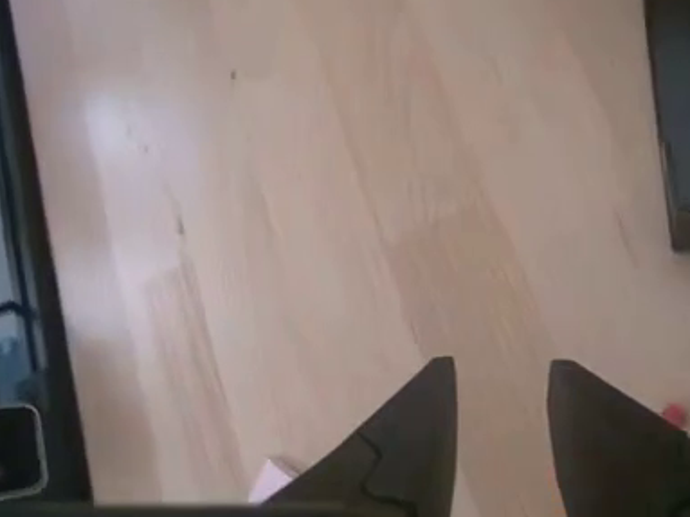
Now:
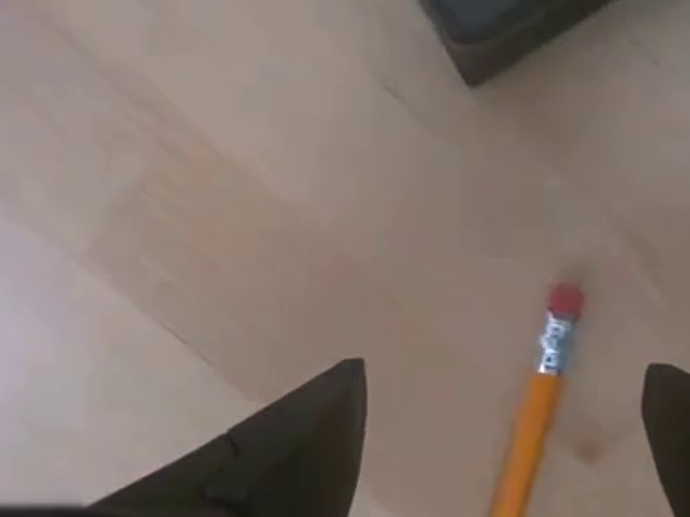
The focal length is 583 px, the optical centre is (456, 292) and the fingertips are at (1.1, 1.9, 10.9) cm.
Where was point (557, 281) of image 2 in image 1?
[676, 403]
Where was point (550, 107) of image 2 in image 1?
out of view
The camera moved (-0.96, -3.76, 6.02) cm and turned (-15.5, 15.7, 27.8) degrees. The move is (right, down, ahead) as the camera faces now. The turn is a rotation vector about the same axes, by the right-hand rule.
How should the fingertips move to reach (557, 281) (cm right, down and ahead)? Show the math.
Match in image 1: (676, 403)
Lens distortion: small
With the camera's turn undone = (676, 403) rotated by (15.5, -15.7, -27.8) degrees = (500, 175)
Shift in y = 175 - 281 = -106 px
Pixels from centre = 175 - 292 = -117 px
Depth = (focal length * move down - pixels from centre * move ahead) / shift = (583 * (-3.76) - (-117) * 6.02) / (-106) = (-2192.08 - (-704.34)) / (-106) = -1487.74 / (-106) = 14.0 cm
Right of the camera = (x - centre x) * depth / focal length = (557 - 456) * 14.0 / 583 = 2.4 cm
Down from the camera = (y - centre y) * depth / focal length = (281 - 292) * 14.0 / 583 = -0.3 cm
Offset = (right, down, depth) - fingertips = (2.4, -0.3, 14.0) - (1.1, 1.9, 10.9) = (1.3, -2.2, 3.1) cm
Between the fingers? no
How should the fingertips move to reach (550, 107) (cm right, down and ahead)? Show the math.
Match in image 1: out of view, so can't triangulate
Depth ~ 12.7 cm
Right of the camera = (x - centre x) * depth / focal length = (550 - 456) * 12.7 / 583 = 2.0 cm
Down from the camera = (y - centre y) * depth / focal length = (107 - 292) * 12.7 / 583 = -4.0 cm
Offset = (right, down, depth) - fingertips = (2.0, -4.0, 12.7) - (1.1, 1.9, 10.9) = (0.9, -5.9, 1.8) cm
Between the fingers? no
